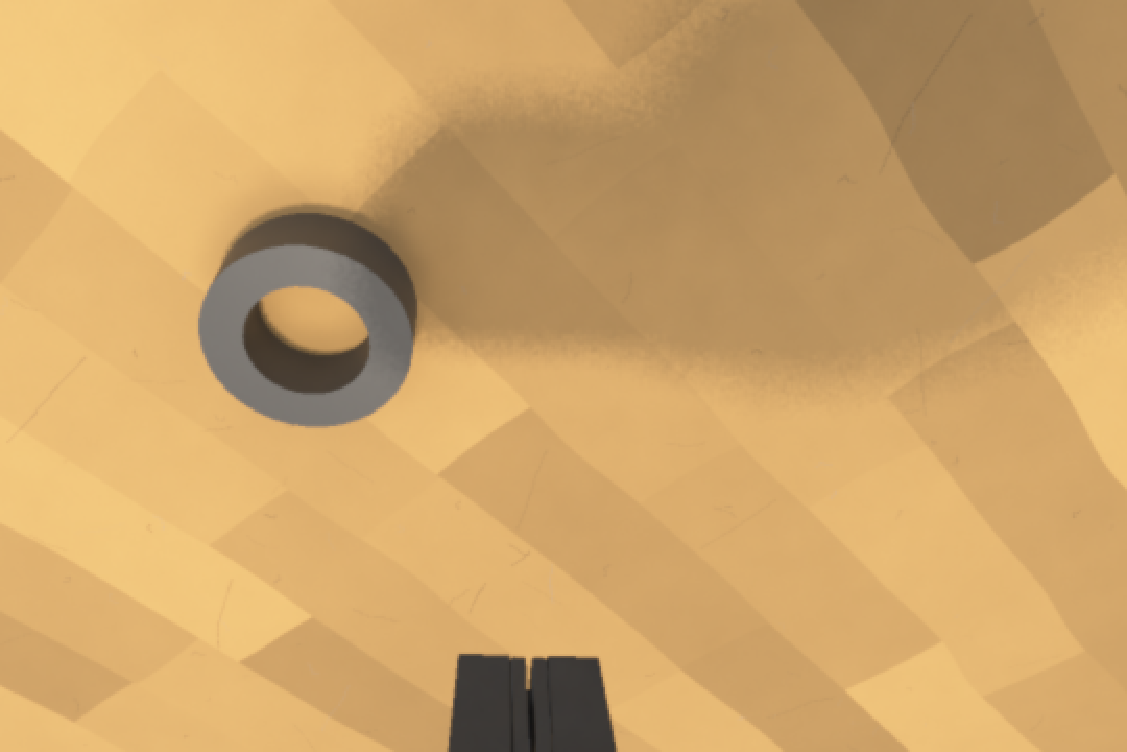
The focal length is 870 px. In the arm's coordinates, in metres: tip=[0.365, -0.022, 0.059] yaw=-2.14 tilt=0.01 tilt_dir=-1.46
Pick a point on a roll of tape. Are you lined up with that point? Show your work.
Roll of tape: at (286, 368)
Spot straight below the gripper: (506, 329)
Error right in the image ≈ -0.059 m
Error up in the image ≈ -0.007 m
Image right, in the arm's axes = (cos(yaw), sin(yaw)) = (cos(-2.14), sin(-2.14)) = (-0.539, -0.842)
Image up, in the arm's axes = (-sin(yaw), cos(yaw)) = (0.842, -0.539)
Move = error right * image right + error up * image up = -0.059 * (-0.539, -0.842) + (-0.007) * (0.842, -0.539) = (0.026, 0.053) m
Goal = tip + move = (0.365, -0.022) + (0.026, 0.053) = (0.391, 0.031) m
Length of the move = sqrt(0.026^2 + 0.053^2) = 0.059 m
Lined up (within 0.02 m)? 0.059 >= 0.02, so no
